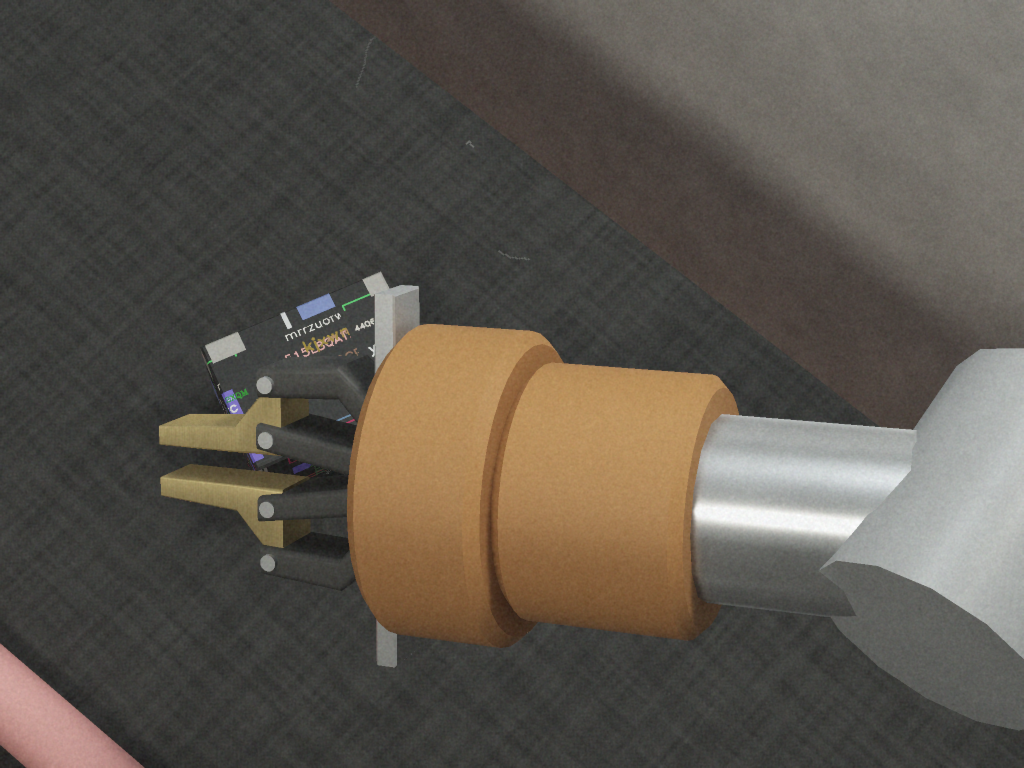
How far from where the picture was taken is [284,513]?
0.501m

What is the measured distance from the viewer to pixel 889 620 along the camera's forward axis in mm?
437

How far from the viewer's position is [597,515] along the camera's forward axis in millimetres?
445

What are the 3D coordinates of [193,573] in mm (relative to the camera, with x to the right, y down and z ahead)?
(-114, 68, 669)

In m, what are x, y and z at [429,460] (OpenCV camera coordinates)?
(-0.020, 0.019, 0.452)

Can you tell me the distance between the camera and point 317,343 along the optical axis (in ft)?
2.174

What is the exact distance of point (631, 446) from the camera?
44.6 cm

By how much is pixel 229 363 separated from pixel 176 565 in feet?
0.250

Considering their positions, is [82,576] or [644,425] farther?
[82,576]

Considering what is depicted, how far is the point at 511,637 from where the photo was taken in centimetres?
48.0

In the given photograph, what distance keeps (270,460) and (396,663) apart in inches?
6.28

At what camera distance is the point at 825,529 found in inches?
17.20

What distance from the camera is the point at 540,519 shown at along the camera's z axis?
1.478 feet

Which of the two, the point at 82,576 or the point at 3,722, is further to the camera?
the point at 82,576

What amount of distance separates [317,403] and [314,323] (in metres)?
0.032

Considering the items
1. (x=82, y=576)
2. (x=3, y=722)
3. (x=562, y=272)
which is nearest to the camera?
(x=3, y=722)

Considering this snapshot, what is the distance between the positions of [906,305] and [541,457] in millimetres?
725

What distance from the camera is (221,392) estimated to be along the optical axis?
655mm

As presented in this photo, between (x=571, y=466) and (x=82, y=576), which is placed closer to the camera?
(x=571, y=466)

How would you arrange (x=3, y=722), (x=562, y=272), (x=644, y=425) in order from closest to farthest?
(x=644, y=425)
(x=3, y=722)
(x=562, y=272)

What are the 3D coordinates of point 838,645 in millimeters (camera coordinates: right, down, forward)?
(115, 92, 658)

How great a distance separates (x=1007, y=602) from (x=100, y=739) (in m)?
0.333

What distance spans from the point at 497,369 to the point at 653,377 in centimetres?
3.9
